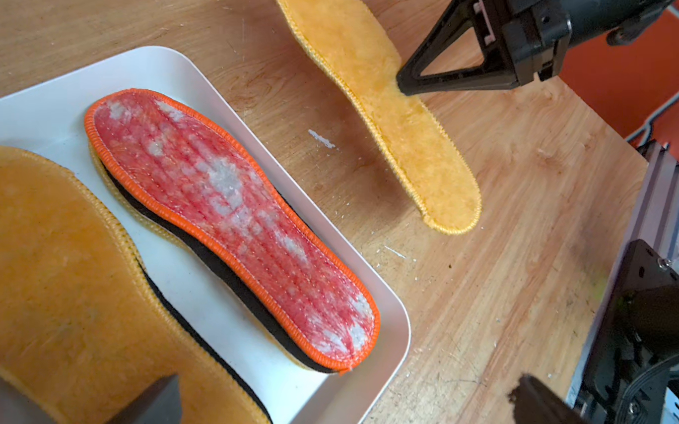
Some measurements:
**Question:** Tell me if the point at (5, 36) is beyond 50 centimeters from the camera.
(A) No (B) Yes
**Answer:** (A)

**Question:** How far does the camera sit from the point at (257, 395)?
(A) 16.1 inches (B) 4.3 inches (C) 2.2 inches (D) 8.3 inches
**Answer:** (D)

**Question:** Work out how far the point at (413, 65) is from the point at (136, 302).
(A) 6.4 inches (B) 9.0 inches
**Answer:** (B)

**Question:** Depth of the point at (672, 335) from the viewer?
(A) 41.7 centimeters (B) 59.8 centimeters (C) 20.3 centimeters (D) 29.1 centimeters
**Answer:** (D)

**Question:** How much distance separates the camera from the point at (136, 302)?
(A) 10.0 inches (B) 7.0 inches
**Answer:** (B)

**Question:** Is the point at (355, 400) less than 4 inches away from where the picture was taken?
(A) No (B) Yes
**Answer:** (A)

